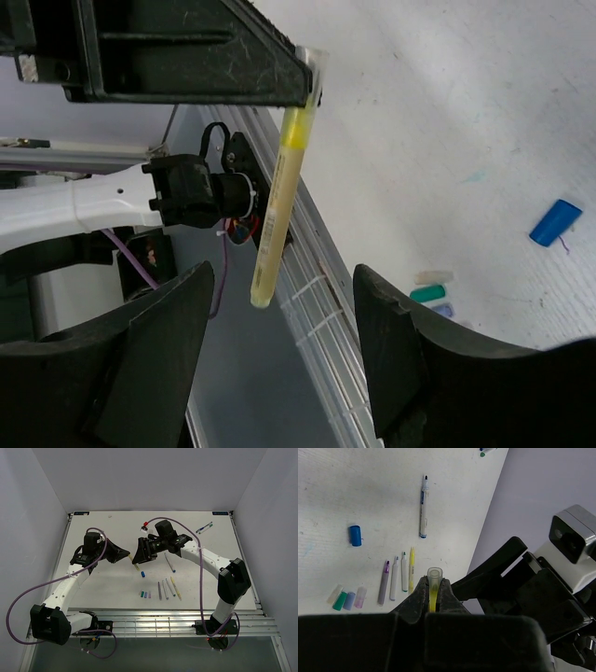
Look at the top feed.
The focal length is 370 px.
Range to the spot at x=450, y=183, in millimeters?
approximately 307 millimeters
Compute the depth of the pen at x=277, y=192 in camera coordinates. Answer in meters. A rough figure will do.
approximately 0.15 meters
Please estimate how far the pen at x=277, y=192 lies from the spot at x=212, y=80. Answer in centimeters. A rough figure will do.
approximately 5 centimeters
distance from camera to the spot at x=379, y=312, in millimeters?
approximately 105 millimeters
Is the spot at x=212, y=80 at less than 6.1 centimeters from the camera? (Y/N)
N
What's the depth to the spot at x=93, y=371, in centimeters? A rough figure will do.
approximately 6 centimeters
